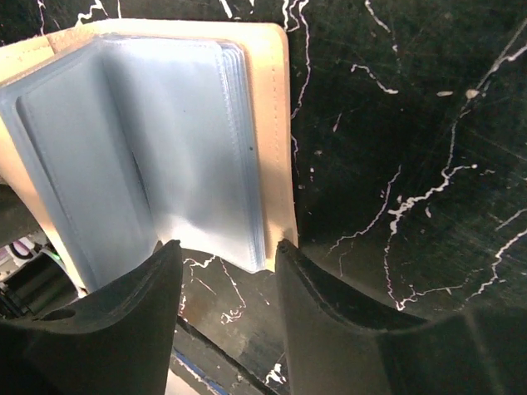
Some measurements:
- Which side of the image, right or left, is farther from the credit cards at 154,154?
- right
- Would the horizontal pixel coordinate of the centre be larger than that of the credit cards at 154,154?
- yes
